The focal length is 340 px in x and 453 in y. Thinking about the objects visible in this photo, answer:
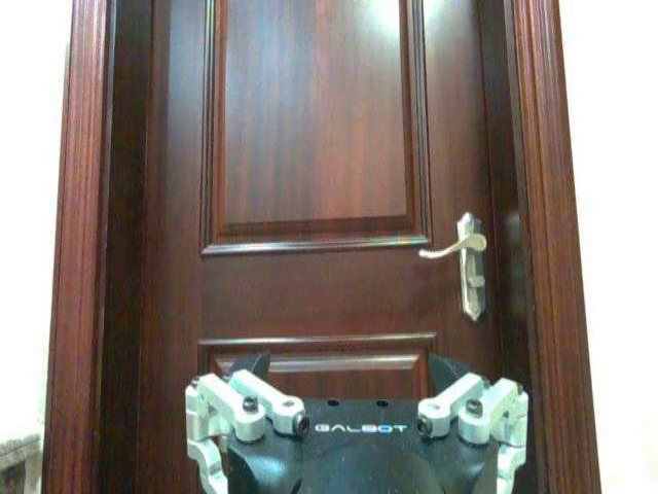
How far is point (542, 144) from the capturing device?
0.530 m

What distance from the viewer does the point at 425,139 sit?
2.151 feet

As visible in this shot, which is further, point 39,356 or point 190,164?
point 190,164

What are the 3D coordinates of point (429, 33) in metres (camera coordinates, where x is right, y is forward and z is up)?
(0.192, 0.676, 0.330)

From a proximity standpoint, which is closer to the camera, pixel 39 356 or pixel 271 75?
pixel 39 356

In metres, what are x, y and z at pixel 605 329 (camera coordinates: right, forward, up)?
(0.416, 0.511, -0.091)

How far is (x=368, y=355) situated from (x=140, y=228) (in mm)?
477

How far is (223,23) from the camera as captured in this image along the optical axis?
70.4cm

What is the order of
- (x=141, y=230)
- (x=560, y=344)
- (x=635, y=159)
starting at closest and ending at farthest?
1. (x=560, y=344)
2. (x=635, y=159)
3. (x=141, y=230)

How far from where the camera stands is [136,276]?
633 millimetres

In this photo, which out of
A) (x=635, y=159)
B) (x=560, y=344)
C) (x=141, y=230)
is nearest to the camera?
(x=560, y=344)

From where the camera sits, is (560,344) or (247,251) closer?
(560,344)

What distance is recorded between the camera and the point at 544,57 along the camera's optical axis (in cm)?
54.1

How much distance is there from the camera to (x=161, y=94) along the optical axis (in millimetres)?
692

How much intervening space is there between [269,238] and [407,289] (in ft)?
0.904

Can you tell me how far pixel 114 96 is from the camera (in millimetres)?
597

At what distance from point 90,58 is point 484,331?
79.9 centimetres

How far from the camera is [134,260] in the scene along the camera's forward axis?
629 millimetres

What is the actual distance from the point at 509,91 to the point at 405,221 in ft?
0.789

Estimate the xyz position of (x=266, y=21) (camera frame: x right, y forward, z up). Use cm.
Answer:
(-14.2, 70.0, 36.2)

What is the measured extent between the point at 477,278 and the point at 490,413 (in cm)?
51.6

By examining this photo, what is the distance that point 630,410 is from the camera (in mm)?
498

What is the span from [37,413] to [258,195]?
45.2 centimetres
